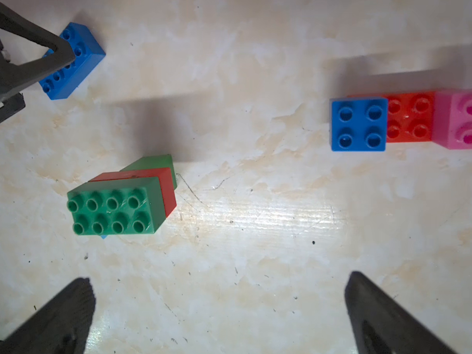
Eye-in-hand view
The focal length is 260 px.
[request] One statement says the blue brick seen at <360, 114> is right of the image centre; another says it is left. Which should be rejected, the second or the first?
[reply] the second
[request] If the gripper must move toward the blue brick seen at <360, 114>, should it shift right or left in this view?
[reply] right
